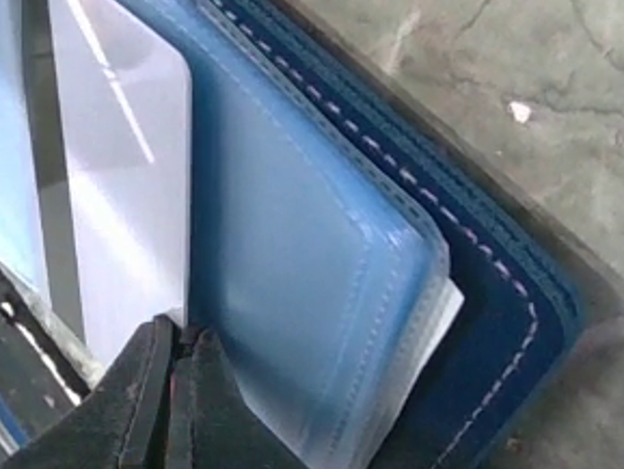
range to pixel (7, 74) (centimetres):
15.6
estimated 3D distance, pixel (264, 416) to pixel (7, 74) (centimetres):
7.2
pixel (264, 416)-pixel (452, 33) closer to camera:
pixel (452, 33)
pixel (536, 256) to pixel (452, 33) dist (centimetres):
2.4
